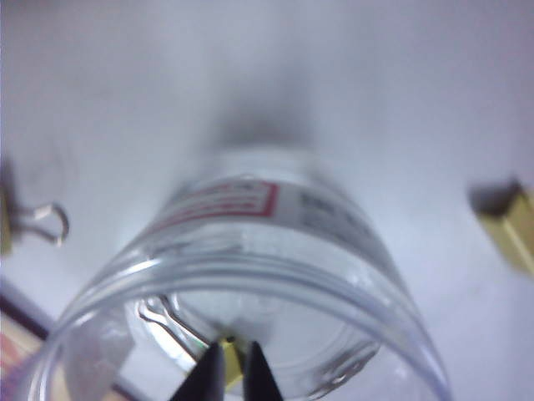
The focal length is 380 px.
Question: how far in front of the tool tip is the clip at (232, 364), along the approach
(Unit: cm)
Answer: 3.1

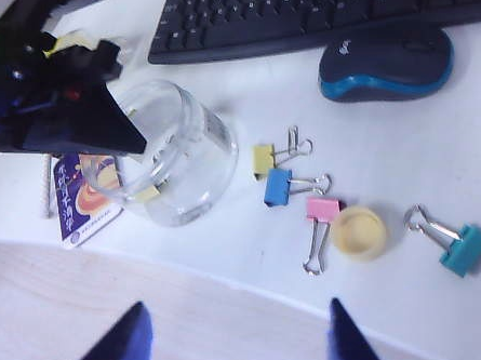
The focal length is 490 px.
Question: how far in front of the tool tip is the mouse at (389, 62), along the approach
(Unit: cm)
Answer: 23.8

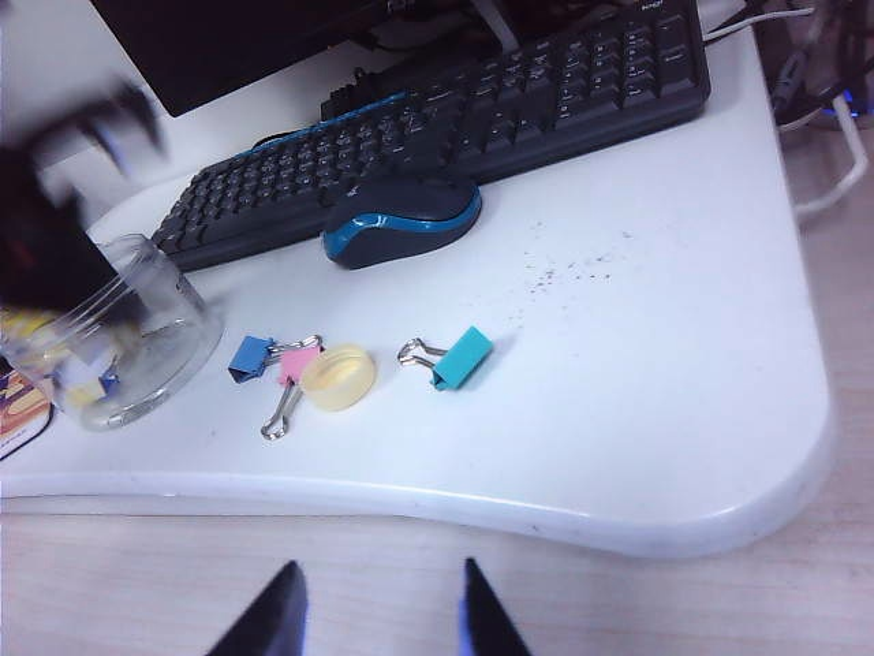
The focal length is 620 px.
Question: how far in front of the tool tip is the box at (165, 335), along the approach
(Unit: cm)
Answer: 25.3

